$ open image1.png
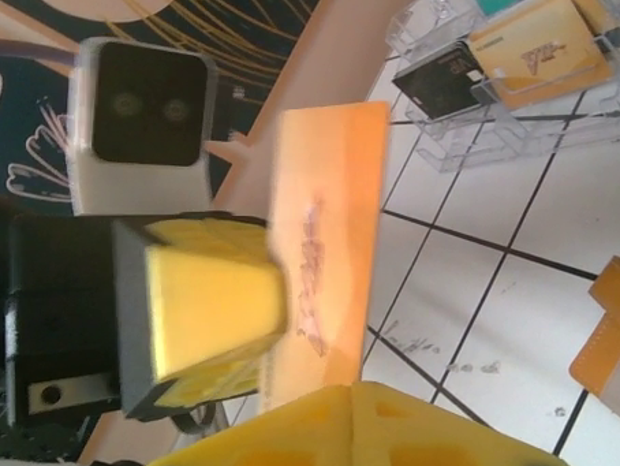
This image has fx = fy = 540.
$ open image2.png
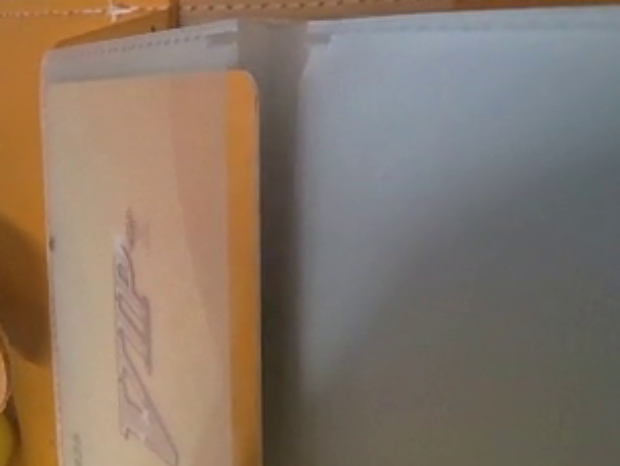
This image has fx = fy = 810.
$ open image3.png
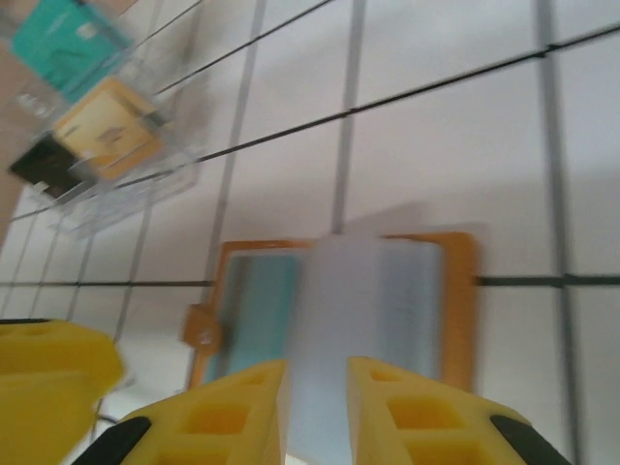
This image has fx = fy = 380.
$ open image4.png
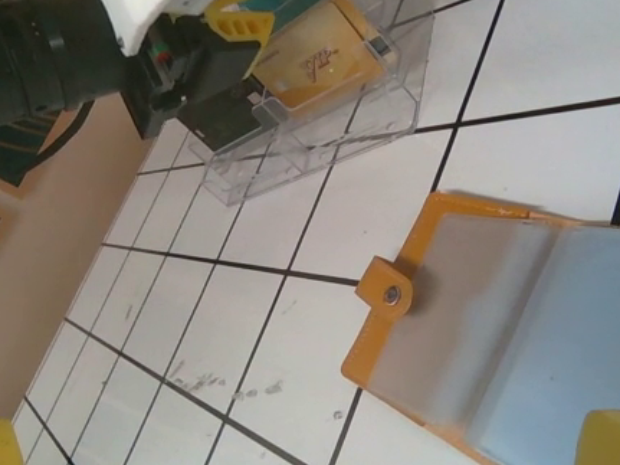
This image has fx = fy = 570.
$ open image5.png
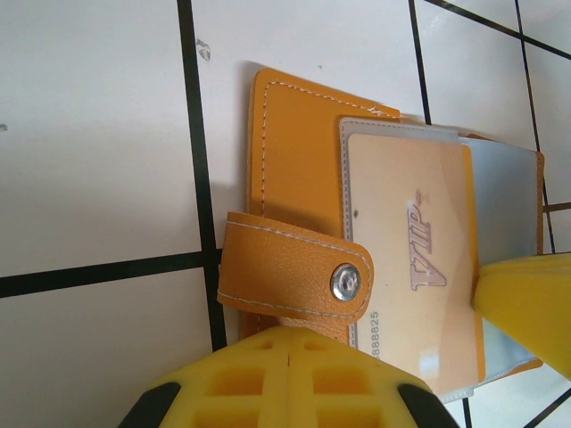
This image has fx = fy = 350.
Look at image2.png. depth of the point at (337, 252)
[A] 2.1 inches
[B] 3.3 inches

B

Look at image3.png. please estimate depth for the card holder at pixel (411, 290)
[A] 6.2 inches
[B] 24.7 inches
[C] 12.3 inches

A

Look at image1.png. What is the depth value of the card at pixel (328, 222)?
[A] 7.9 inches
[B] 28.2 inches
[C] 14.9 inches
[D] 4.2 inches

D

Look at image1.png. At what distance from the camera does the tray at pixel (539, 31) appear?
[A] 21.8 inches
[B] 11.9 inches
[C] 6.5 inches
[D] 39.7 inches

B

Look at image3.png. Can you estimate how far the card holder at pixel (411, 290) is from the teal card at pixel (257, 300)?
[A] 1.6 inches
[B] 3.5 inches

B

